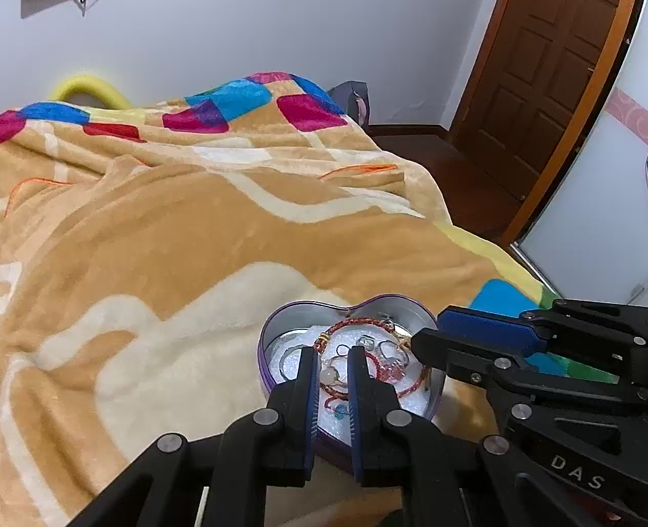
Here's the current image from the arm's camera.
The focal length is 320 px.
Question: Camera-to-point (242, 32) range in inches?
Answer: About 37.8 in.

Question: What's the distance to point (311, 360) from the camera position in inches?
Answer: About 4.3 in.

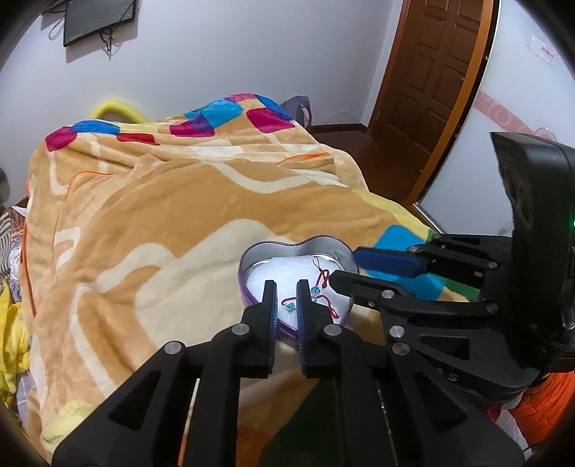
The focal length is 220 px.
Question: Camera-to-point (441, 312) range in inches?
Answer: About 3.2 in.

Question: What's the distance to point (280, 61) from the camera position in inches?
Answer: About 43.2 in.

